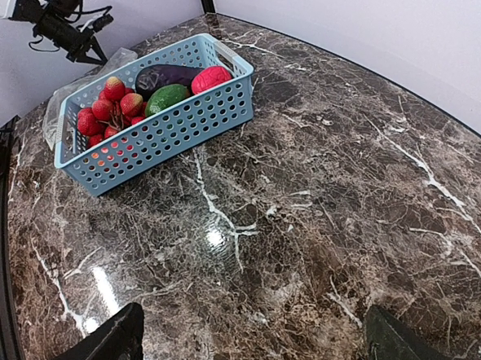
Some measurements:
how should u move the fingers to reach the basket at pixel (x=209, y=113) (side, height, depth)
left by 6.1 cm / up by 1.2 cm / forward by 30.5 cm
